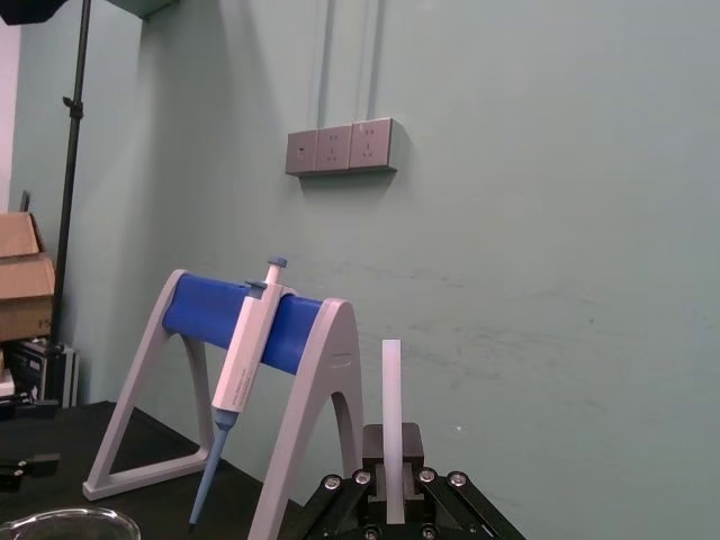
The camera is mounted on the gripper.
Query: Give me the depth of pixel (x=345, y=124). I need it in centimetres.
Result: ~89cm
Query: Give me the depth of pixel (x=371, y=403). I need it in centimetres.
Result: ~82cm
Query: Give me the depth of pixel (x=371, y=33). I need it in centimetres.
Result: ~87cm
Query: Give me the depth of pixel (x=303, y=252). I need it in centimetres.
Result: ~94cm
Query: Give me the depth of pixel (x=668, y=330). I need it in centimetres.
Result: ~55cm
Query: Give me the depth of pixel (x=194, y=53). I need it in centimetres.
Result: ~124cm
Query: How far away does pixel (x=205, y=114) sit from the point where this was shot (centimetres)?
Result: ~119cm
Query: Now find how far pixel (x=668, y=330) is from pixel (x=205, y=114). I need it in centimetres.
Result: ~115cm
